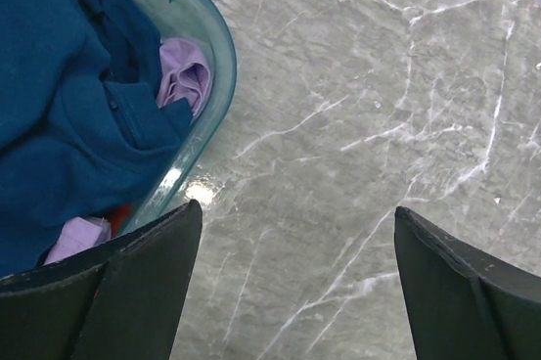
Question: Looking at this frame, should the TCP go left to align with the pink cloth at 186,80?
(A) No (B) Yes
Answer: (B) Yes

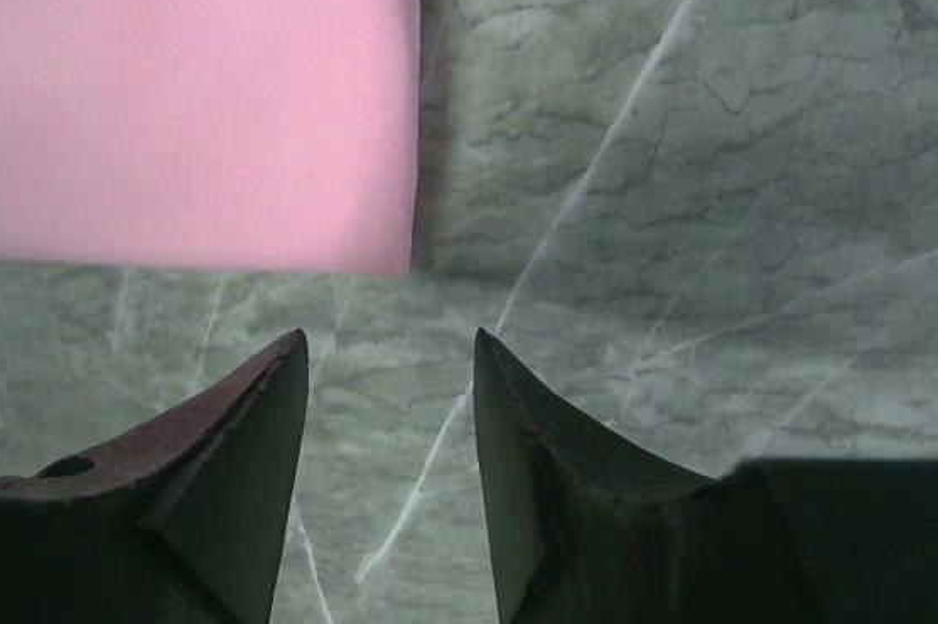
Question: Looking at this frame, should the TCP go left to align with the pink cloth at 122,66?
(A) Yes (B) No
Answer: (A) Yes

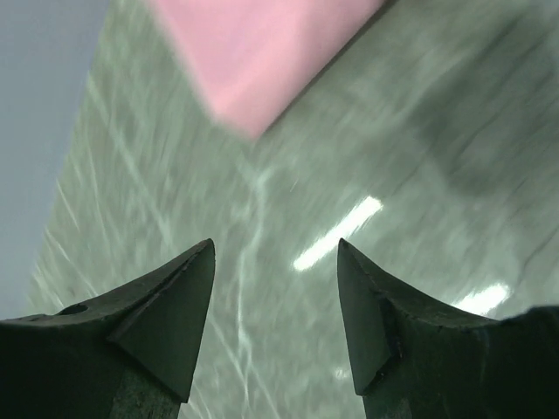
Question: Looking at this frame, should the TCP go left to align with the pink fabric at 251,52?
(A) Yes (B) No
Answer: (A) Yes

